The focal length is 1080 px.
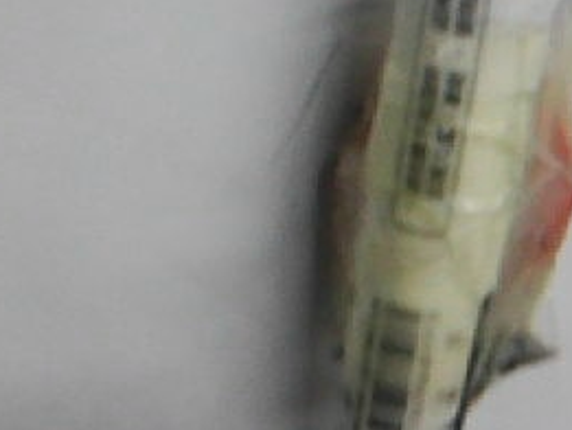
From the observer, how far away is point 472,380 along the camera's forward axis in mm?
126

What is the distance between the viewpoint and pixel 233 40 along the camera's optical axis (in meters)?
0.12

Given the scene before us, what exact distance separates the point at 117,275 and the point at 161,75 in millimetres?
26

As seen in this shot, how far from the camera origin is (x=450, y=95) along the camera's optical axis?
0.11 metres

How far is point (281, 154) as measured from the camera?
0.428 ft

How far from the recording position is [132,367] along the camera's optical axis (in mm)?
140

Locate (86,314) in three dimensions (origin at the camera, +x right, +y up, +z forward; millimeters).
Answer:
(-24, -12, 136)

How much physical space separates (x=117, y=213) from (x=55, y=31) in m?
0.02

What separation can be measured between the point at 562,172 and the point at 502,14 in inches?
1.30

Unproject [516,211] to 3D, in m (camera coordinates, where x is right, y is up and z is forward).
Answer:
(0.027, 0.000, 0.124)

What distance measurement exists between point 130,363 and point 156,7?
4.6 cm

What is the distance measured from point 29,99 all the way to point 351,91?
0.04 metres

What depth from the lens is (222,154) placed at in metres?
0.13

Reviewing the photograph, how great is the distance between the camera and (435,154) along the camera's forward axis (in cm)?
10.8

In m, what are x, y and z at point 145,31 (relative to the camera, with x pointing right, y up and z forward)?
(-0.015, 0.020, 0.123)

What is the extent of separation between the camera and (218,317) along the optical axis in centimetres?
13.9

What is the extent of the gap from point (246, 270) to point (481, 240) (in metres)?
0.04

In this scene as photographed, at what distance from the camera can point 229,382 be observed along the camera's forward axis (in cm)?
14.3
